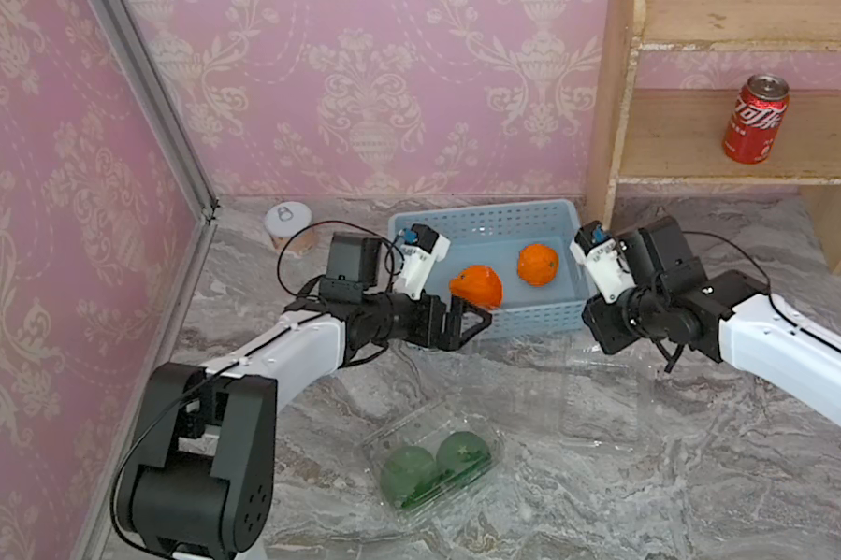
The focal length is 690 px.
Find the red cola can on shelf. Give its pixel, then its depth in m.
(750, 138), 0.950 m
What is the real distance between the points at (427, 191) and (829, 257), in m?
0.69
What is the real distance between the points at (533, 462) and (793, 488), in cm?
34.0
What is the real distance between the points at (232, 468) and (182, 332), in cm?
65.4
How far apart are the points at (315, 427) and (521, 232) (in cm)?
44.4
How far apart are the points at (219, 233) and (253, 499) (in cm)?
79.0
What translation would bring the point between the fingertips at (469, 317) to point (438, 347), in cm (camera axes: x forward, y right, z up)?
-9.0, -3.3, -3.0
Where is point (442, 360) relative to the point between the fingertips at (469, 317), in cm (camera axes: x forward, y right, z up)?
8.7, -4.4, -7.0
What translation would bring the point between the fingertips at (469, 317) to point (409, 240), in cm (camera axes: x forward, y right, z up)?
-7.1, -7.1, 10.1
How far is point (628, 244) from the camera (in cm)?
72.1
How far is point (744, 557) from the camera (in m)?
0.85
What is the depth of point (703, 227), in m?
1.20
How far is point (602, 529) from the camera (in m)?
0.87
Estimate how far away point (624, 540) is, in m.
0.86
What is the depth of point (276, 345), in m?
0.61
